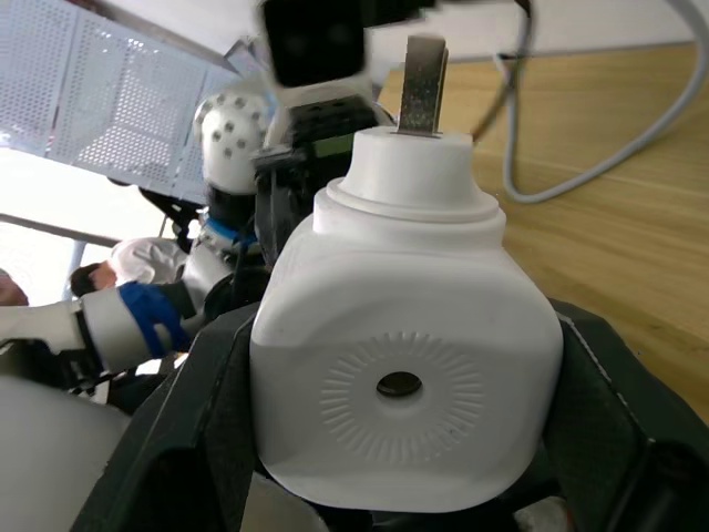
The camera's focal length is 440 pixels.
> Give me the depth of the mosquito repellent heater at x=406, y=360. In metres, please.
~0.076 m
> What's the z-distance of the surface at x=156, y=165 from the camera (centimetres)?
~118.6 cm
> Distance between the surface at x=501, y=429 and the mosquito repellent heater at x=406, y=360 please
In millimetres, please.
~24 mm
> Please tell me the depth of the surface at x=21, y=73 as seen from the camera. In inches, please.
~39.5 in
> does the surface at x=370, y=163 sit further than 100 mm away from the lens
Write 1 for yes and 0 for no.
0
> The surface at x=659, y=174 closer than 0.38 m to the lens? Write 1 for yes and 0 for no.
1
